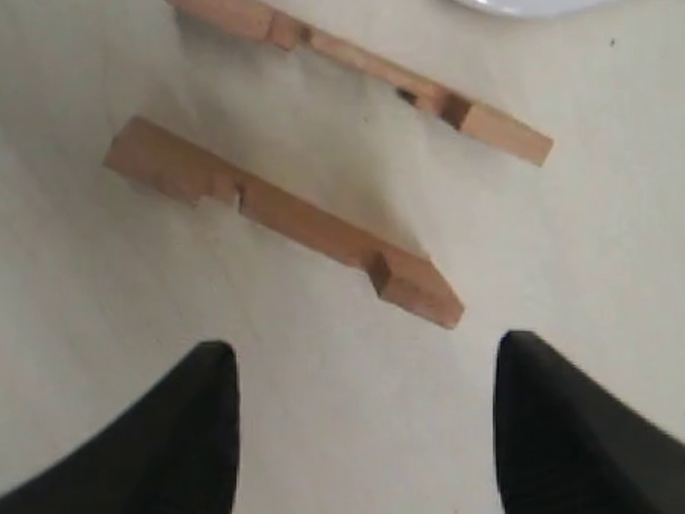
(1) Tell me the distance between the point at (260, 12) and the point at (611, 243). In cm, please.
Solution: 10
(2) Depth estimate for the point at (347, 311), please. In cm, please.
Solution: 18
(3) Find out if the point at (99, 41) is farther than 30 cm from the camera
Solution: nope
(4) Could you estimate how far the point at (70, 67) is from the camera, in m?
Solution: 0.15
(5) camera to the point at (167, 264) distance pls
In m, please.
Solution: 0.17
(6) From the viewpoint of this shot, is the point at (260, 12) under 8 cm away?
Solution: nope
